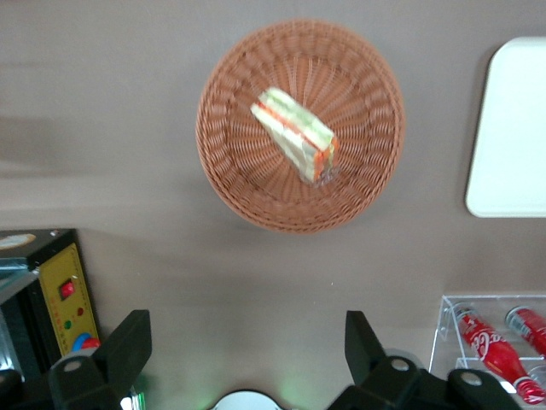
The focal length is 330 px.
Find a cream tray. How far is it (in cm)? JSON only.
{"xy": [512, 129], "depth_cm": 51.0}
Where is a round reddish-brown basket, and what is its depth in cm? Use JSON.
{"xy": [247, 192], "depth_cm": 52.0}
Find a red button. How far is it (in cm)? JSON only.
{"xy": [64, 289], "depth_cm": 52.6}
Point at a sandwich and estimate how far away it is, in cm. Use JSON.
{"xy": [296, 145], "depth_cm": 41.3}
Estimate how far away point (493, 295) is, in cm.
60.1
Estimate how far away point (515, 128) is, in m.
0.509
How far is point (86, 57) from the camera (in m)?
0.489
